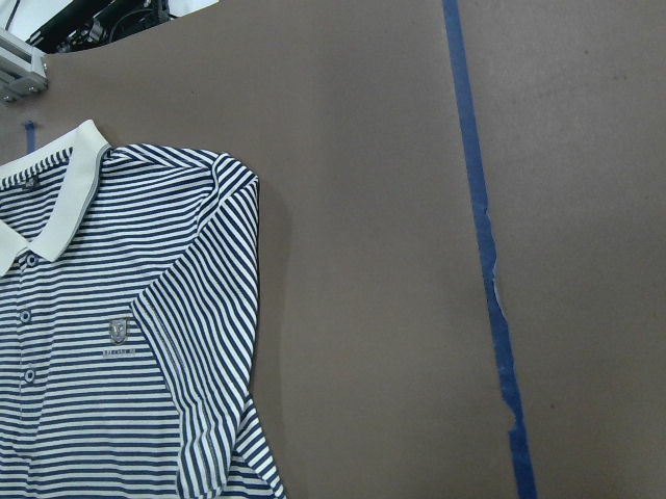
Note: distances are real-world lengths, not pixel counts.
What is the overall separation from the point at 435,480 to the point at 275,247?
18.4 cm

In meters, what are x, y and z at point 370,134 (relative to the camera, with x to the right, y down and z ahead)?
(0.026, -0.080, 0.339)

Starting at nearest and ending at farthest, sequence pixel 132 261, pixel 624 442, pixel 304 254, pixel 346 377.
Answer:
pixel 624 442 → pixel 346 377 → pixel 304 254 → pixel 132 261

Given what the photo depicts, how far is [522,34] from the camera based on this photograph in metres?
0.314

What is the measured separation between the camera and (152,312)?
37.4 centimetres

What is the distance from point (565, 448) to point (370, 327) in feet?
0.420

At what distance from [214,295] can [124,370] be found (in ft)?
0.322

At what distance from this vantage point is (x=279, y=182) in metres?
0.359

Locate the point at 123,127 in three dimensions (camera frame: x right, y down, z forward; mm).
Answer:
(-187, -107, 425)

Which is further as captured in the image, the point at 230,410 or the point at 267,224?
the point at 267,224

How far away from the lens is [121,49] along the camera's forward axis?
1.456 ft

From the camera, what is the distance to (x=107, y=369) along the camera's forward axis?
0.378 meters

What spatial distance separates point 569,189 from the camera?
28.6 cm

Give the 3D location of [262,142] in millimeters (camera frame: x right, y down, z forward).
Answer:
(-55, -81, 371)

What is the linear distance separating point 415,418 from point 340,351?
0.205 ft

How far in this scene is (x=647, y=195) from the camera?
27.1 centimetres

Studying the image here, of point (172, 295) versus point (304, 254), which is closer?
point (304, 254)

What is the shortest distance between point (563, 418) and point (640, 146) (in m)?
0.162

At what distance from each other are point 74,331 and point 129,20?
14.21 inches

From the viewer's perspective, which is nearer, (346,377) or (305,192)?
(346,377)

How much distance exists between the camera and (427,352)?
0.298 metres

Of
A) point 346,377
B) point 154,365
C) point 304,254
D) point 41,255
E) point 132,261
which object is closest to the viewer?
point 346,377

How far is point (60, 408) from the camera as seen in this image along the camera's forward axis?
15.12 inches
